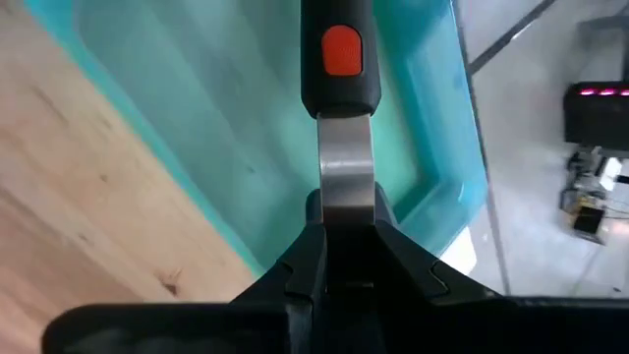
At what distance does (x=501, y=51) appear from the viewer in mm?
1958

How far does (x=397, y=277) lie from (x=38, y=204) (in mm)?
176

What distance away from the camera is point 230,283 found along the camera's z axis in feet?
0.749

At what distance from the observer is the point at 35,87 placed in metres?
0.144

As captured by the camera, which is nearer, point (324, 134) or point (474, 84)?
point (324, 134)

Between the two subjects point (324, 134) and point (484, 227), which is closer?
point (324, 134)

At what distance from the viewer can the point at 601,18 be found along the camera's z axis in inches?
102.89

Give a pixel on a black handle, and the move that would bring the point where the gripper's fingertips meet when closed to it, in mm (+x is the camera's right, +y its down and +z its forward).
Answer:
[341, 59], offset (-4, -55, -9)

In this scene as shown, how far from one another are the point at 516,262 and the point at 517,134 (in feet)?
4.223

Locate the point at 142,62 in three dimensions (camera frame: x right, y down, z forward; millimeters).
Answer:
(-94, -59, 164)

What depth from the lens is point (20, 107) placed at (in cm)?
14.2

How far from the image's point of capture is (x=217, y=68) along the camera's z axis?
187mm

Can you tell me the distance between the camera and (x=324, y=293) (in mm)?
84

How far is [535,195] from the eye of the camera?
9.157 ft

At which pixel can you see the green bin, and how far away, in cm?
(247, 118), 20.4 cm

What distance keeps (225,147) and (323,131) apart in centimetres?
11.7

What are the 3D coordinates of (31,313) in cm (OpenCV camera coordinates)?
(-15.0, 7.1, 16.3)

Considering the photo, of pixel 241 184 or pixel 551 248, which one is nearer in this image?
pixel 241 184

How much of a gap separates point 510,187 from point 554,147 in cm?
74.0
